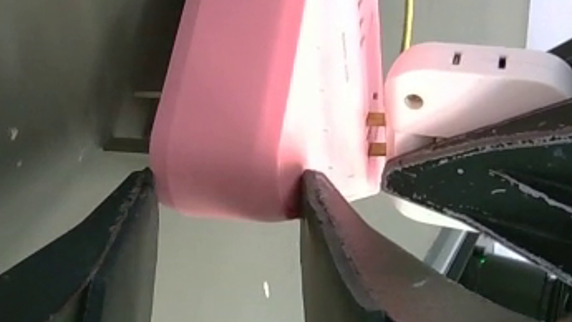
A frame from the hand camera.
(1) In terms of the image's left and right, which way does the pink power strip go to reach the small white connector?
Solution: right
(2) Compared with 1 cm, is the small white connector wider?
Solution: yep
